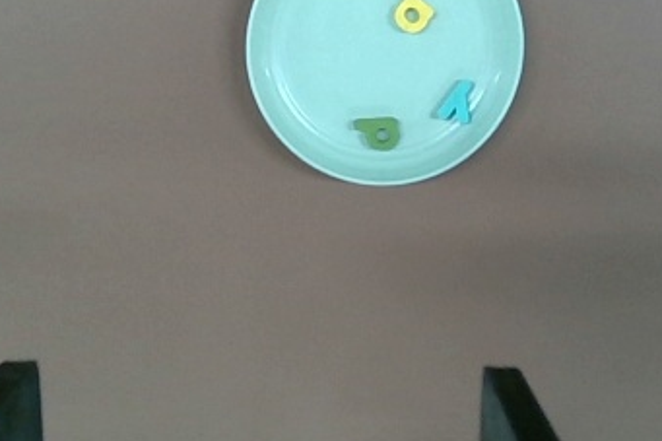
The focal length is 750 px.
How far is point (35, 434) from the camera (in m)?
0.150
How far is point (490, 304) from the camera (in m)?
0.597
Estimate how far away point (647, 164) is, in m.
0.578
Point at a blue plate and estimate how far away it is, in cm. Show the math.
Pixel: (383, 92)
Edge pixels: (247, 46), (523, 46)
Span in the image = 523 - 247 = 276 px
True span ~ 19.8 cm
Distance = focal length * true span / span in the image = 750 * 19.8 / 276 = 53.8 cm
